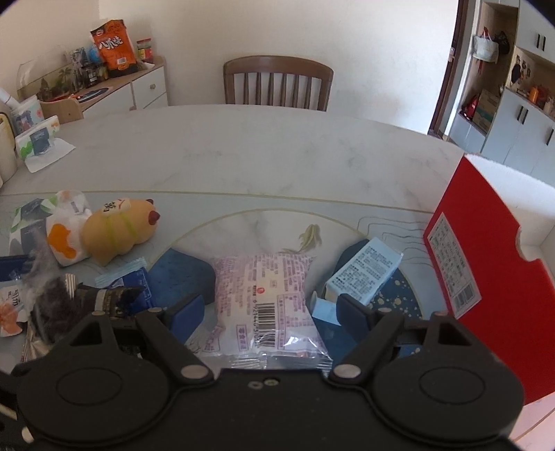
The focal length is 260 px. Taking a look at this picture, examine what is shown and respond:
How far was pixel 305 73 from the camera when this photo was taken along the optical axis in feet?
2.960

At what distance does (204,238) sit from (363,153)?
0.921 feet

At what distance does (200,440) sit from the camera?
3.6 cm

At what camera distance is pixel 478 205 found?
16.3 cm

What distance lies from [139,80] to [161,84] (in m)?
0.197

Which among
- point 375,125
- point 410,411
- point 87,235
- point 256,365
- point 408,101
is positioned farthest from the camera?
point 408,101

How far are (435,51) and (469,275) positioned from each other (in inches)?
47.33

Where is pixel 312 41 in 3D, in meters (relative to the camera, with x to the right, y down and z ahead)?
(0.169, -0.821, 0.840)

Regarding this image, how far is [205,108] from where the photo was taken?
482 millimetres

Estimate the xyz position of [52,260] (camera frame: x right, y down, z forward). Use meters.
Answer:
(-0.245, 0.026, 0.209)

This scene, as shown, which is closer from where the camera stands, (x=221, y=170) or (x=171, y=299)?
(x=171, y=299)

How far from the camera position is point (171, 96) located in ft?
3.413

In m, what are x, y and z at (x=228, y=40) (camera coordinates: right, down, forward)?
(-0.186, -0.835, 0.848)

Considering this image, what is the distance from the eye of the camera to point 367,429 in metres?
0.038

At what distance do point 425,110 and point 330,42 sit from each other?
568 millimetres

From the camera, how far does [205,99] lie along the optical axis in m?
1.056

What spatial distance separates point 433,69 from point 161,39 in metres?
1.249

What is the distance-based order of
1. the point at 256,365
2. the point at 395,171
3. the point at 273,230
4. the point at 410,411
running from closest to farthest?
the point at 410,411 → the point at 256,365 → the point at 273,230 → the point at 395,171

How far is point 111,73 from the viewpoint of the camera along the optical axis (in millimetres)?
747

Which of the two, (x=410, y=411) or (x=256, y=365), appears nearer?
(x=410, y=411)

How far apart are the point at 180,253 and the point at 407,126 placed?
127.4 centimetres

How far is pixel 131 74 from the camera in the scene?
2.519ft

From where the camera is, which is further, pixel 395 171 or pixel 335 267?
pixel 395 171
